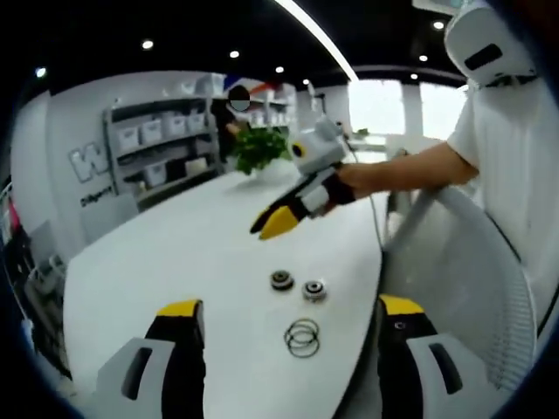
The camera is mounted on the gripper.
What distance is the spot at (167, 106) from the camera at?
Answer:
roughly 1.805 meters
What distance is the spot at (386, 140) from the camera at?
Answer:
roughly 4.234 meters
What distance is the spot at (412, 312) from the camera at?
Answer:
roughly 0.072 meters
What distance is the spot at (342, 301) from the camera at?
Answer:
roughly 0.276 meters
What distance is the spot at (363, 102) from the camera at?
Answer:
roughly 4.142 meters
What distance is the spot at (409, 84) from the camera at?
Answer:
roughly 3.216 meters
